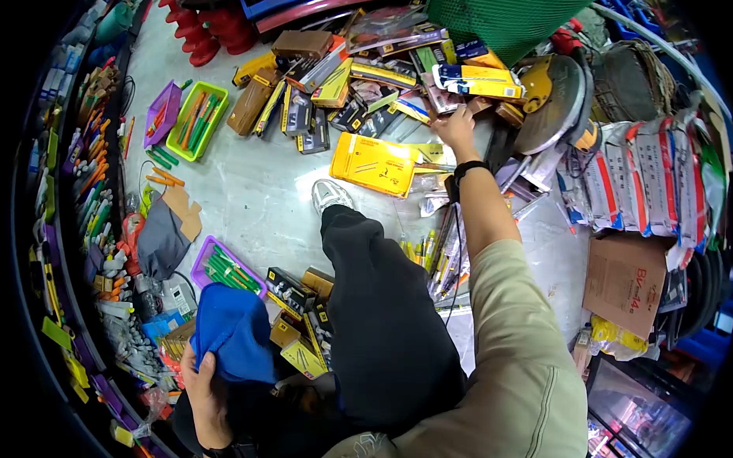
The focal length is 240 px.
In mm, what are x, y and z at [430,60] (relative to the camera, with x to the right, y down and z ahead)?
(176, -481, 545)

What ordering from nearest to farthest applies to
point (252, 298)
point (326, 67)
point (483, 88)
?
point (252, 298)
point (483, 88)
point (326, 67)

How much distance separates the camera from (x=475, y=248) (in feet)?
1.15

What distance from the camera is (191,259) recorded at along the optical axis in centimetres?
73.9

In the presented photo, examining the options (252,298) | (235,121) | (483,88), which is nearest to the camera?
(252,298)

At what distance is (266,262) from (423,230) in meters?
0.53

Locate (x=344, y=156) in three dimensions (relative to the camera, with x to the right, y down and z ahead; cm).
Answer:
(-6.4, -21.0, 68.2)

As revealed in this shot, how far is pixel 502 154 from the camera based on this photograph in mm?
664

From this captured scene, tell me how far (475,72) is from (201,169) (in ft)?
3.12

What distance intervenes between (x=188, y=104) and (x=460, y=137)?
0.96 metres

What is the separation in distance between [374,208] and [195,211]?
652 mm

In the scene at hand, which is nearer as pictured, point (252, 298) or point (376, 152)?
point (252, 298)

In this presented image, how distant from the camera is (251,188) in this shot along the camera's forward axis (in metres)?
0.73

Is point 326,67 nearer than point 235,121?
Yes

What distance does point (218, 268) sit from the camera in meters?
0.72

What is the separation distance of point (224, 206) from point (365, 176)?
497 millimetres

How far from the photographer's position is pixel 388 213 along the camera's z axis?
0.74m

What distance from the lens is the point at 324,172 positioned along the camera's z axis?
0.74m

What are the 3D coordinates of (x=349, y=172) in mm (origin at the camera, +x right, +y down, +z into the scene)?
(-49, -165, 689)

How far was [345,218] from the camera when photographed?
53.3 cm

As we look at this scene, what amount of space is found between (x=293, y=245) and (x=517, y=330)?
0.68 metres

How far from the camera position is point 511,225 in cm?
31.8

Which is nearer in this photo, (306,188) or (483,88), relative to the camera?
(483,88)
